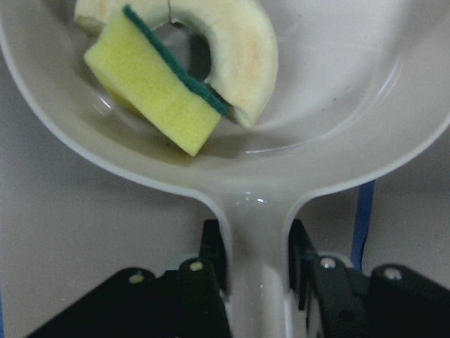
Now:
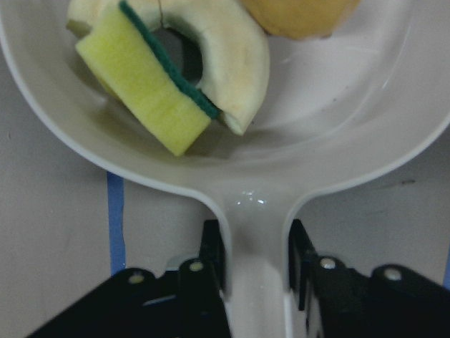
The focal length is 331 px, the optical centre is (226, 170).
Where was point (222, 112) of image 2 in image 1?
moved
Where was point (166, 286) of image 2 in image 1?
on the gripper
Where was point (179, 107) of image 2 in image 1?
moved
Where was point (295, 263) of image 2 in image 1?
on the gripper
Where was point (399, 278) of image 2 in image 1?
on the gripper
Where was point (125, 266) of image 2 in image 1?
hidden
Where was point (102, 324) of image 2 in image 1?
on the gripper
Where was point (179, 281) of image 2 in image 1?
on the gripper
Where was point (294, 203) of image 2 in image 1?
moved
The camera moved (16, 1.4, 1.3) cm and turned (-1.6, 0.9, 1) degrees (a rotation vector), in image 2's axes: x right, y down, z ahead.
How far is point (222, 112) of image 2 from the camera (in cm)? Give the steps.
In image 1: it moved, so can't triangulate
Estimated depth ≈ 16.6 cm
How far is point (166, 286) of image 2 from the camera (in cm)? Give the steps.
In image 1: it moves with the camera, so can't triangulate
Estimated depth ≈ 10.3 cm
